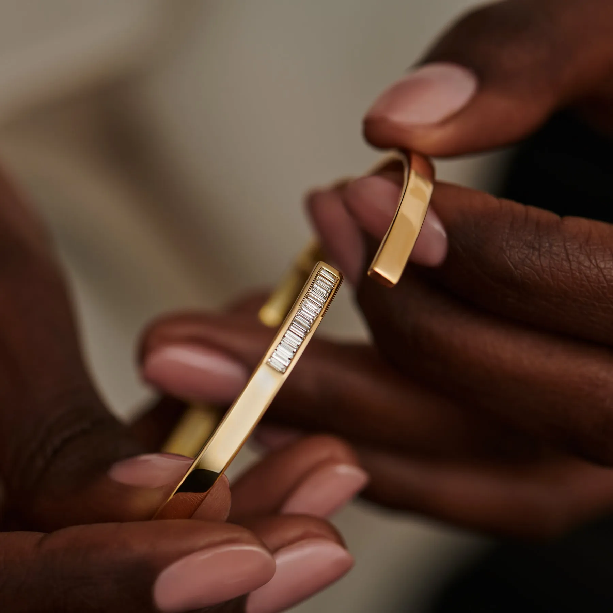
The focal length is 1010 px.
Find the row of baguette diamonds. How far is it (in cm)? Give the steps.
Position in the image: (303, 320)
Opposite edges: (275, 369), (330, 272)
Span in pixels = √((330 - 275)² + (369 - 272)²) = 112 px
True span ≈ 1.5 cm
Depth = focal length · true span / span in pixels = 1010 · 1.5 / 112 = 13.5 cm
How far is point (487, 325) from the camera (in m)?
0.157
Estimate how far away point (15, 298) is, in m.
0.190
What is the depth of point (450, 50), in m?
0.170
